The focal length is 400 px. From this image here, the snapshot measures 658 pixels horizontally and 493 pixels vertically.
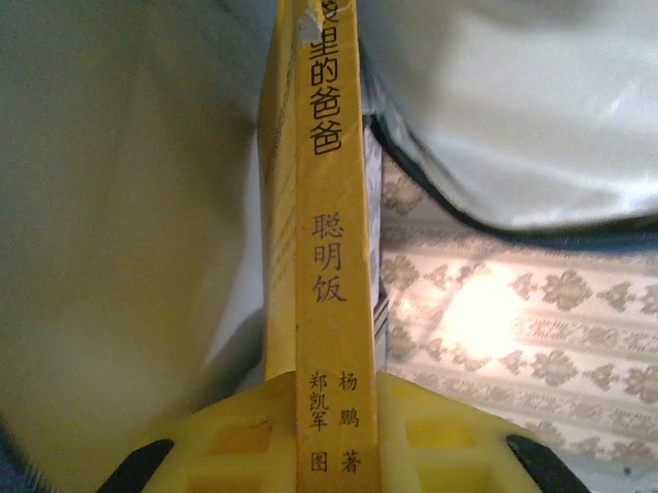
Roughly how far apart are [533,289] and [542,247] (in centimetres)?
50.3

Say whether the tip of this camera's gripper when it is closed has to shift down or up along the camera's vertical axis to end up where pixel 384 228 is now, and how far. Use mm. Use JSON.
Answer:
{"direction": "up", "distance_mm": 68}

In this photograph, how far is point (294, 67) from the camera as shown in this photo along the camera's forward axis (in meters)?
0.082

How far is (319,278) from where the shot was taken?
0.068 meters

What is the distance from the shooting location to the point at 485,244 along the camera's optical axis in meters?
0.662

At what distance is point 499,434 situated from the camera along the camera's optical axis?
0.063 metres

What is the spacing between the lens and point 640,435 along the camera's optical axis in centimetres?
65.2

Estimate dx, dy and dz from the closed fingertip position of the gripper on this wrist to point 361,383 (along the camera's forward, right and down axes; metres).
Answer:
(-0.031, 0.003, -0.013)

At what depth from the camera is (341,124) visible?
0.076m

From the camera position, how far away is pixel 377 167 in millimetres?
607

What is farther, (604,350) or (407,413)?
(604,350)

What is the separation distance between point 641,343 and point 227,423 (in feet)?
2.443

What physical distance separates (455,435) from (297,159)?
58mm

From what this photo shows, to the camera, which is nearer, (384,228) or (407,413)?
(407,413)

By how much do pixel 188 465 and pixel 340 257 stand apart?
0.039 metres

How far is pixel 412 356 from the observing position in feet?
2.517

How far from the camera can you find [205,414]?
7.3cm

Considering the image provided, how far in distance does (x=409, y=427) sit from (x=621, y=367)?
2.423 ft

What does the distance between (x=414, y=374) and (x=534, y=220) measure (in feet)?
2.084

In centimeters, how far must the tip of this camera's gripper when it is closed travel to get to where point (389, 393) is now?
1.9

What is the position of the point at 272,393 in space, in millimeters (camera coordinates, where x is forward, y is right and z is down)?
(80, -12, 29)

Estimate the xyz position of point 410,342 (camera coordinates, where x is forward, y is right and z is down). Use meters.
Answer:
(0.761, 0.149, 0.181)

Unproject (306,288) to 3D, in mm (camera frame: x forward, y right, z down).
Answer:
(68, -4, 7)

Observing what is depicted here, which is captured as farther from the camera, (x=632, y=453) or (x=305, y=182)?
(x=632, y=453)

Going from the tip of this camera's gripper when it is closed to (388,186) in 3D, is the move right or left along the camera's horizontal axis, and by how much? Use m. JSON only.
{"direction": "right", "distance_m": 0.095}
